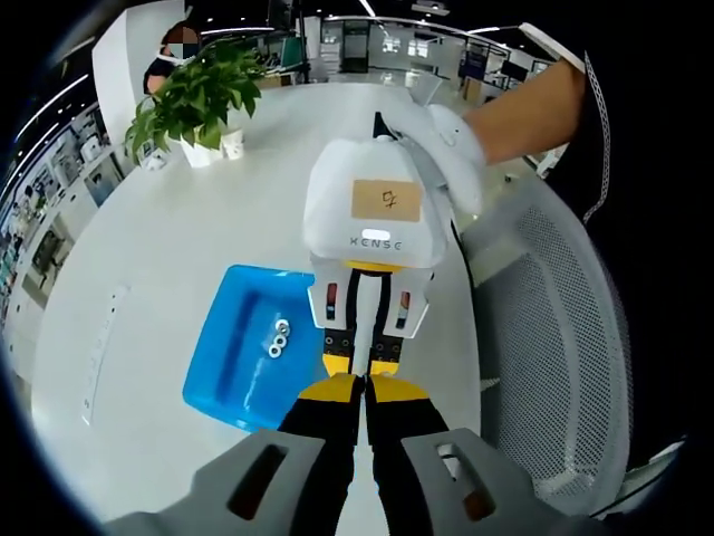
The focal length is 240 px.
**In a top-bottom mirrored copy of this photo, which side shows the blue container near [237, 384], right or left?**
left

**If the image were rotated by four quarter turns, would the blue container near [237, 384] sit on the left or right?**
left

